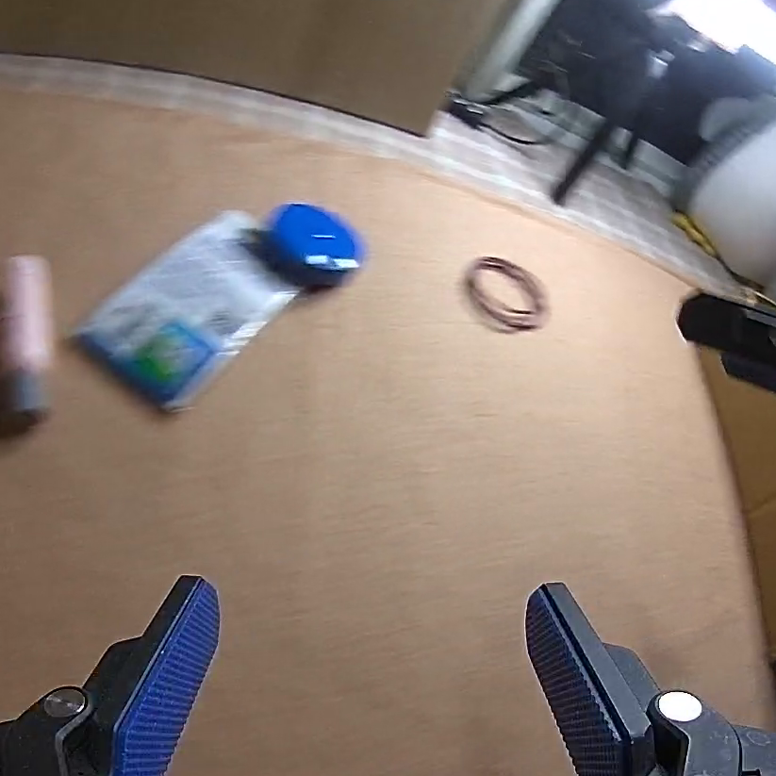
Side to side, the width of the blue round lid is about 4.8 cm.
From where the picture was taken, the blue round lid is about 26.5 cm away.
